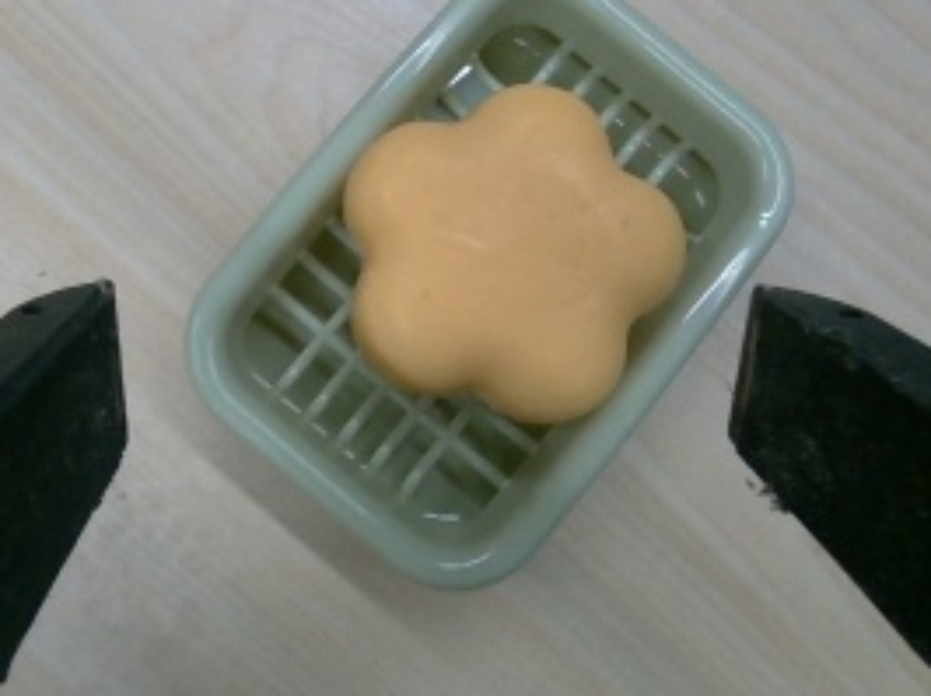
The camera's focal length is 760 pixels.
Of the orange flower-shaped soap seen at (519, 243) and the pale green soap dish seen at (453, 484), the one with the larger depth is the pale green soap dish.
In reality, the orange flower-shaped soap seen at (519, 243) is 57 millimeters wide.
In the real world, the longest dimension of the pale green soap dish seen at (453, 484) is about 119 millimeters.
